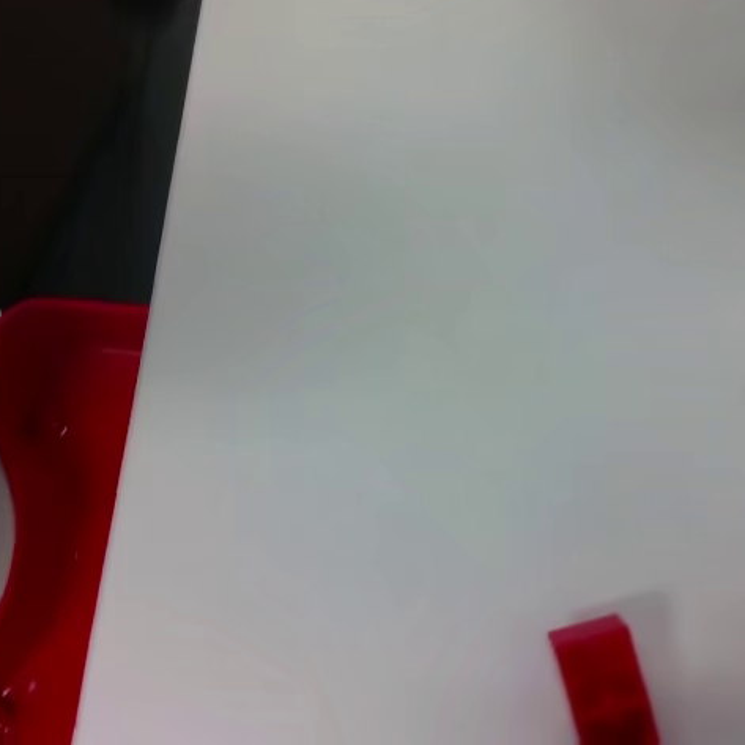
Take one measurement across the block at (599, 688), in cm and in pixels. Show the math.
Real size: about 1.6 cm
Edges: (567, 698), (643, 676)
Apparent size = sqrt((643 - 567)^2 + (698 - 676)^2) = 79 px
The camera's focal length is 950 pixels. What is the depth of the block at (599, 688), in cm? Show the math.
Distance from the camera = focal length * real size / apparent size = 950 * 1.6 / 79 = 19.2 cm
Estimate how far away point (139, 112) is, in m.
1.131
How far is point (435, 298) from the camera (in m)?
0.229
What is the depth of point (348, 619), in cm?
21.0
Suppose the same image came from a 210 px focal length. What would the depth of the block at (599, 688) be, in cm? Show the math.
Distance from the camera = focal length * real size / apparent size = 210 * 1.6 / 79 = 4.3 cm
